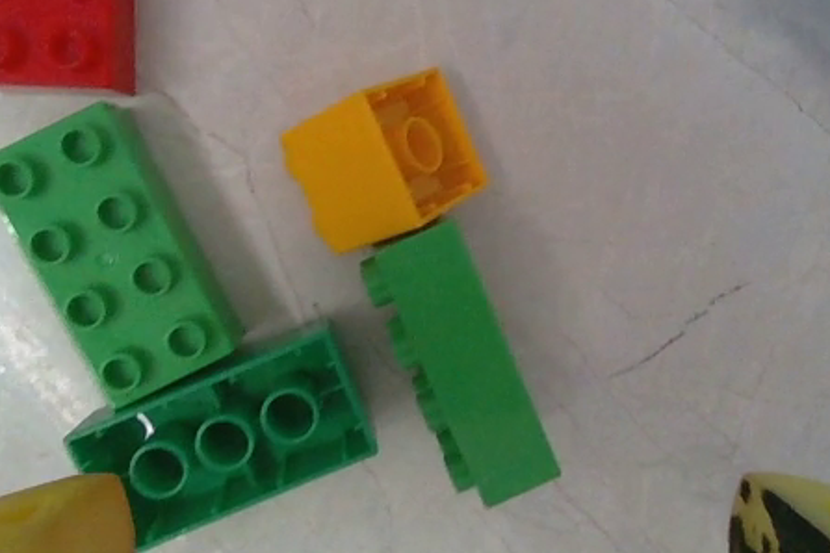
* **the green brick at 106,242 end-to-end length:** 62 millimetres
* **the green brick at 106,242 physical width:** 33 millimetres
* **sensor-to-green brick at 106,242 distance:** 162 millimetres
